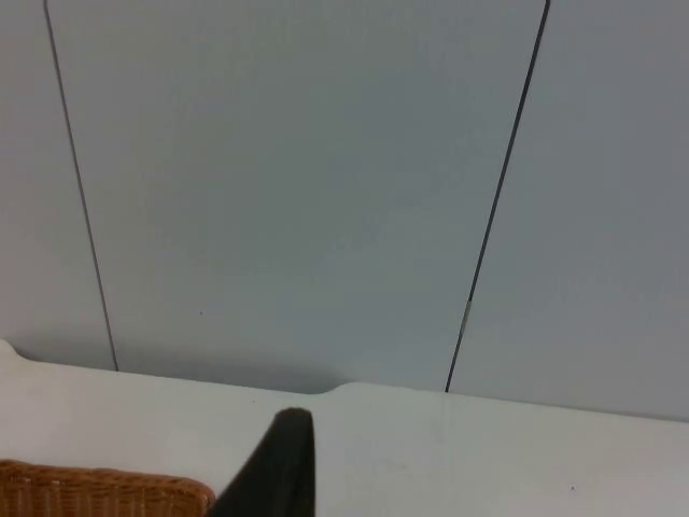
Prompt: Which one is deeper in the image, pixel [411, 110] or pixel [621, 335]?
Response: pixel [621, 335]

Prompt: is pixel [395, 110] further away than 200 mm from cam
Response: Yep

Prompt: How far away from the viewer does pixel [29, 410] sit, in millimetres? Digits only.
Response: 725

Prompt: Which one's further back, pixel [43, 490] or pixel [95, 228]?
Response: pixel [95, 228]

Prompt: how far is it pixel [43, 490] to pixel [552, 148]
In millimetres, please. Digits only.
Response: 542

